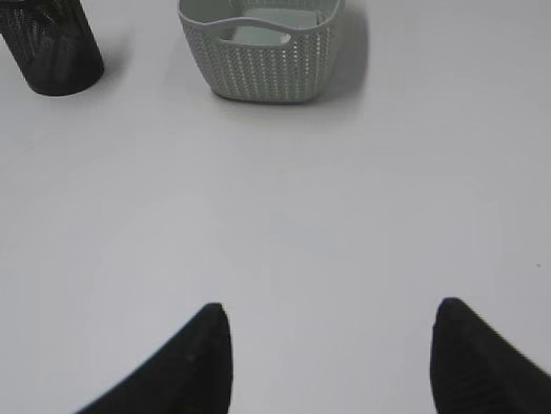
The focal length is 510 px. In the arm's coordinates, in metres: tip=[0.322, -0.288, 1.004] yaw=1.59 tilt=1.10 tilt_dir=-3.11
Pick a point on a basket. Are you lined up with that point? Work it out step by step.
Basket: pixel (263, 62)
Where the gripper would land if lowered straight down: below the image
Gap right in the image ≈ -0.062 m
Gap up in the image ≈ 0.359 m
Image right, in the arm's axes = (cos(yaw), sin(yaw)) = (cos(1.59), sin(1.59)) = (-0.019, 1.000)
Image up, in the arm's axes = (-sin(yaw), cos(yaw)) = (-1.000, -0.019)
Move = gap right × image right + gap up × image up = -0.062 × (-0.019, 1.000) + 0.359 × (-1.000, -0.019) = (-0.358, -0.069) m
Target = tip + move = (0.322, -0.288) + (-0.358, -0.069) = (-0.036, -0.357) m
Length of the move = √((-0.358)² + (-0.069)²) = 0.365 m
Lined up (within 0.02 m)? 0.365 ≥ 0.02, so no
